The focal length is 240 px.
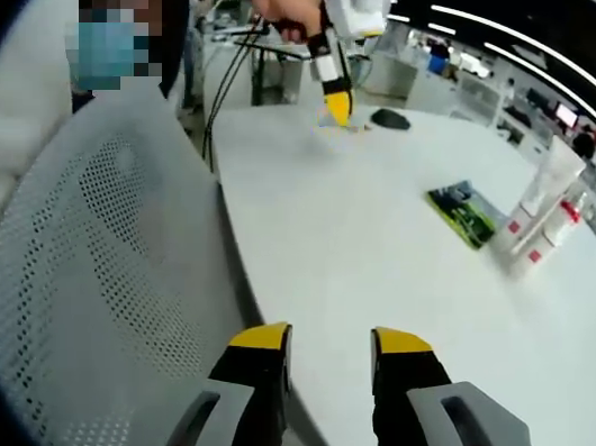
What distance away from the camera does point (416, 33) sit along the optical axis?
10.057 feet

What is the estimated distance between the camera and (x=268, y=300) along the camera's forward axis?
0.191m

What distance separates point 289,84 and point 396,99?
208.8cm

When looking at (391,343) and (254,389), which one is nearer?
(254,389)

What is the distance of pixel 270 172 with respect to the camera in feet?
1.019

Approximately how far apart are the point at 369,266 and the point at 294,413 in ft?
0.503

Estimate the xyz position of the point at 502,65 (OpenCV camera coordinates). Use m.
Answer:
(3.749, -3.027, 2.460)

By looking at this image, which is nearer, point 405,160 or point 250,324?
point 250,324

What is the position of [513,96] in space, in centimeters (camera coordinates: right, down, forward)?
(385.9, -236.1, 251.2)

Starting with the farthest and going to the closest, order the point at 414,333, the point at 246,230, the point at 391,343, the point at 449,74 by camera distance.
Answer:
the point at 449,74 → the point at 246,230 → the point at 414,333 → the point at 391,343

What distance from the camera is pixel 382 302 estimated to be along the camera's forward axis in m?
0.197

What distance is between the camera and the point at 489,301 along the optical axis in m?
0.198

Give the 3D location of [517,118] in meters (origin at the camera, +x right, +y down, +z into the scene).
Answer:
(2.498, -1.224, 1.654)

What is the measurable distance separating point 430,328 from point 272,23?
412 millimetres

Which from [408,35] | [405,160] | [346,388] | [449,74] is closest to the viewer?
[346,388]

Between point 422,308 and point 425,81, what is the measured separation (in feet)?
9.214

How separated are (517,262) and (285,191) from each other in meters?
0.325

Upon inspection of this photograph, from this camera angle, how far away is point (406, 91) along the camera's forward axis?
2967mm

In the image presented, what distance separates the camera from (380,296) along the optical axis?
202mm

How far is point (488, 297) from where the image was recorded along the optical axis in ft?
0.663

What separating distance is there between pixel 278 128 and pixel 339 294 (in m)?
0.318

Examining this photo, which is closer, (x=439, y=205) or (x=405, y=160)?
(x=439, y=205)

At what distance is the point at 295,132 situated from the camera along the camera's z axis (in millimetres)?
401
